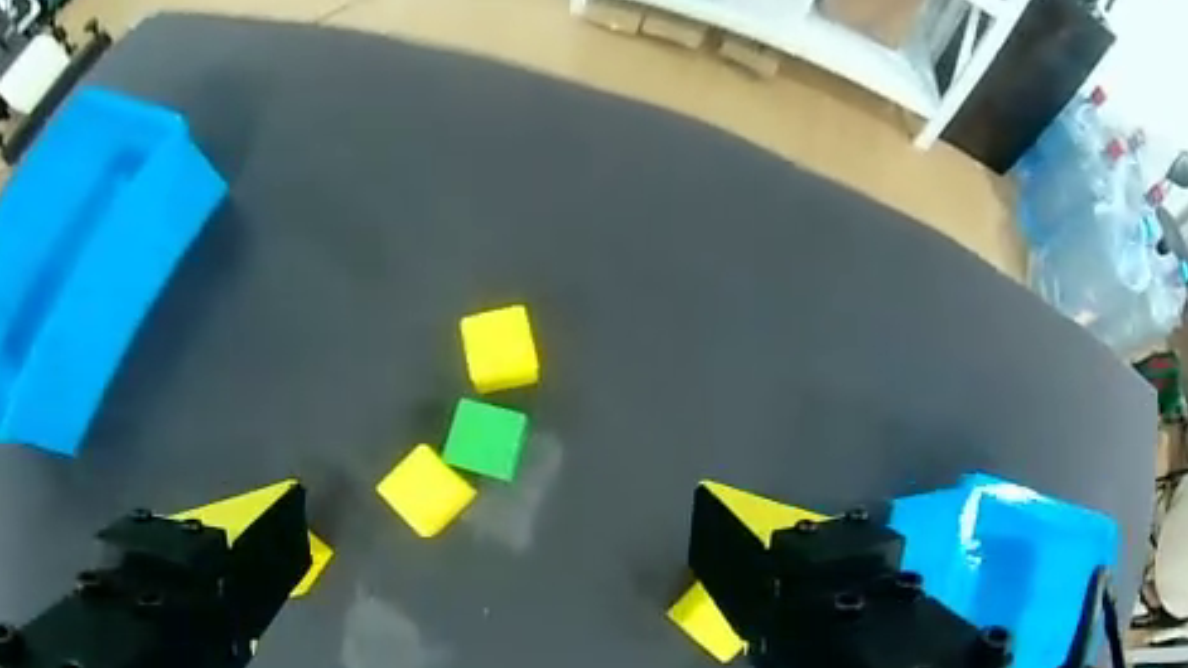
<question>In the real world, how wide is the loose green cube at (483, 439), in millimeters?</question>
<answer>about 32 millimeters</answer>
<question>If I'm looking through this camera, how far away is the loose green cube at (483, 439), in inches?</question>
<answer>about 8.7 inches</answer>
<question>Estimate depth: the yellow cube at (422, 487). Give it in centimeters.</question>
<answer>about 21.4 centimeters</answer>
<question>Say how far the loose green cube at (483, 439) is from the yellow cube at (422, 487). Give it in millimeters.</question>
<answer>about 33 millimeters</answer>
